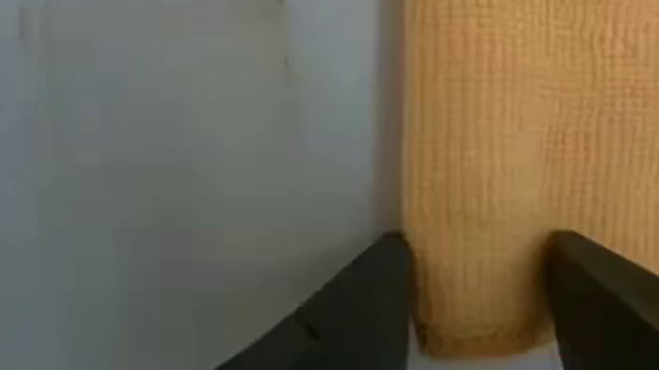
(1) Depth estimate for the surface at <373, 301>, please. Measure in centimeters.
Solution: Somewhere near 7.9 centimeters.
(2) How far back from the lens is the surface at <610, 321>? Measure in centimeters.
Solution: 7.7 centimeters, roughly.
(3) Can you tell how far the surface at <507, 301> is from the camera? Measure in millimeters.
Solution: Roughly 103 millimeters.
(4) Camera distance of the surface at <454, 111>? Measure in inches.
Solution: Roughly 3.9 inches.
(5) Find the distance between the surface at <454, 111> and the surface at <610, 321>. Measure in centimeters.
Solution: approx 4.0 centimeters
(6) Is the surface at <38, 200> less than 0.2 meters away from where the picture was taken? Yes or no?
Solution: Yes.
